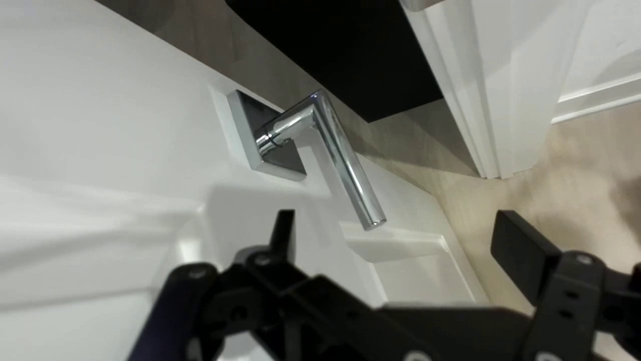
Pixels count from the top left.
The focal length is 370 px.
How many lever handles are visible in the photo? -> One lever handle
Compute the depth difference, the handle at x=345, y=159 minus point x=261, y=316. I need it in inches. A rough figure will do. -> 6
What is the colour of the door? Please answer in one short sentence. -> The door is white.
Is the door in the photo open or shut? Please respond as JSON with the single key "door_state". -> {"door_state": "open"}
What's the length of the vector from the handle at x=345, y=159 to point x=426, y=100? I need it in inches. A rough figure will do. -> 39
